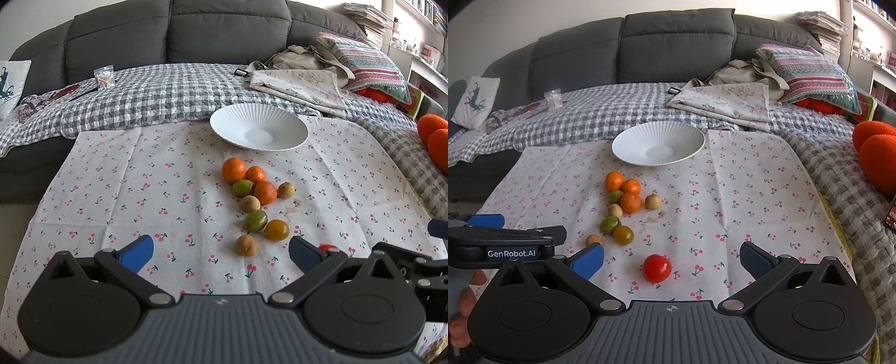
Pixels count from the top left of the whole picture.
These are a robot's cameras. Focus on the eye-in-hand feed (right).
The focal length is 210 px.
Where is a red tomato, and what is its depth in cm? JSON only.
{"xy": [657, 268], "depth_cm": 25.1}
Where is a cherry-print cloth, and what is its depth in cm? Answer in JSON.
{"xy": [741, 196], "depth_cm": 37.5}
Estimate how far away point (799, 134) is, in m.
0.457
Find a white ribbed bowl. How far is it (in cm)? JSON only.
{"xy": [658, 142], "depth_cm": 52.5}
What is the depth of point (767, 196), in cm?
36.5
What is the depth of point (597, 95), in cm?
79.9
